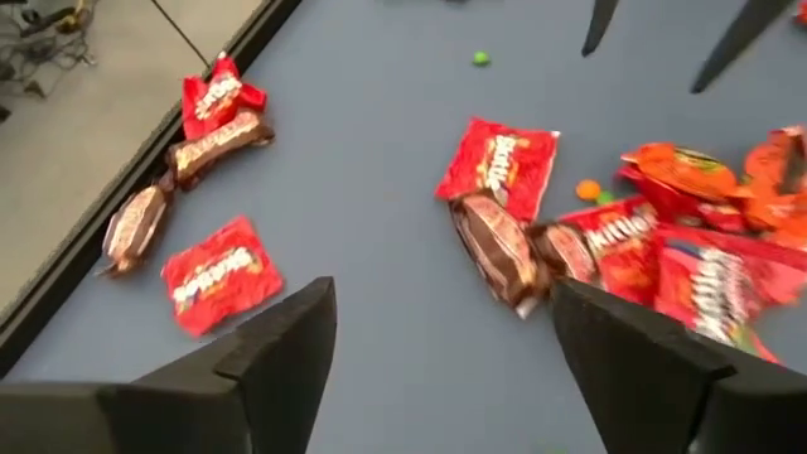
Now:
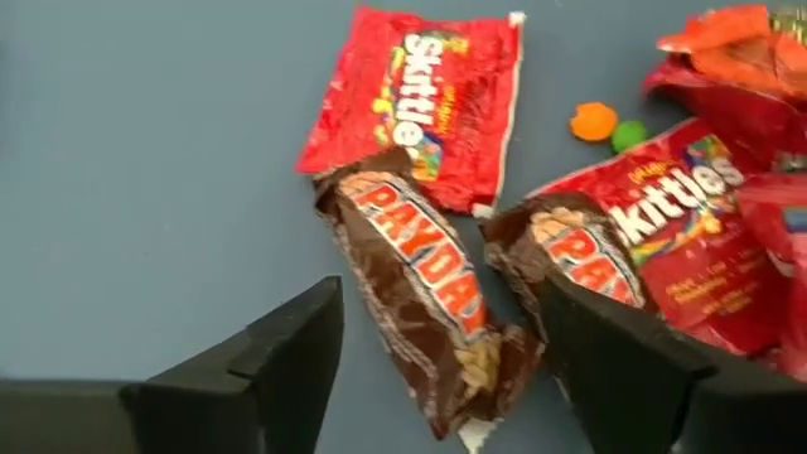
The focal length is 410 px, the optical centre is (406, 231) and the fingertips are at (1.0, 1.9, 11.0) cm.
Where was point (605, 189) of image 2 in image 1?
[587, 222]
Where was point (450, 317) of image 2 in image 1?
[517, 256]
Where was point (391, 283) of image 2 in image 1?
[489, 243]
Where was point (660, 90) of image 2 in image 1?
[622, 178]
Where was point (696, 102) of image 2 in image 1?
[639, 186]
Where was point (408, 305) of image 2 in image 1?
[493, 253]
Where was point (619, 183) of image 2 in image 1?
[595, 220]
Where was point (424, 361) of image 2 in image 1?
[500, 276]
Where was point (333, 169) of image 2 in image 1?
[456, 195]
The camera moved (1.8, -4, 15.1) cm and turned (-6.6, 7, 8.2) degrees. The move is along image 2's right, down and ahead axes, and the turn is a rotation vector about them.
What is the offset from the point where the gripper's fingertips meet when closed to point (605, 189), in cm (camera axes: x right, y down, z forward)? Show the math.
Match in image 1: (587, 222)
Lens distortion: small
Without the rotation = (587, 222) rotated by (6.6, -7, -8.2) degrees = (526, 154)
Disparity in x = 526 − 605 = -79 px
Pixels from centre = 526 − 406 = 120 px
Depth = (focal length × move right − pixels from centre × move ahead) / disparity = (410 × 1.8 − 120 × 15.1) / (-79) = (738 − 1812) / (-79) = -1074 / (-79) = 13.6 cm
Right of the camera = (x − centre x) × depth / focal length = (605 − 406) × 13.6 / 410 = 6.6 cm
Down from the camera = (y − centre y) × depth / focal length = (189 − 231) × 13.6 / 410 = -1.4 cm
Offset = (right, down, depth) − fingertips = (6.6, -1.4, 13.6) − (1.0, 1.9, 11.0) = (5.6, -3.3, 2.6) cm
Between the fingers? no
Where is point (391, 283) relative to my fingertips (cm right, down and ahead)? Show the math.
Match in image 1: (489, 243)
Lens distortion: small
Without the rotation = (489, 243) rotated by (6.6, -7, -8.2) degrees = (436, 188)
Disparity in y = 188 − 283 = -95 px
Pixels from centre = 188 − 231 = -43 px
Depth = (focal length × move down − pixels from centre × move ahead) / disparity = (410 × (-4) − (-43) × 15.1) / (-95) = (-1640 − (-649.3)) / (-95) = -990.7 / (-95) = 10.4 cm
Right of the camera = (x − centre x) × depth / focal length = (391 − 406) × 10.4 / 410 = -0.4 cm
Down from the camera = (y − centre y) × depth / focal length = (283 − 231) × 10.4 / 410 = 1.3 cm
Offset = (right, down, depth) − fingertips = (-0.4, 1.3, 10.4) − (1.0, 1.9, 11.0) = (-1.4, -0.6, -0.6) cm
Between the fingers? yes
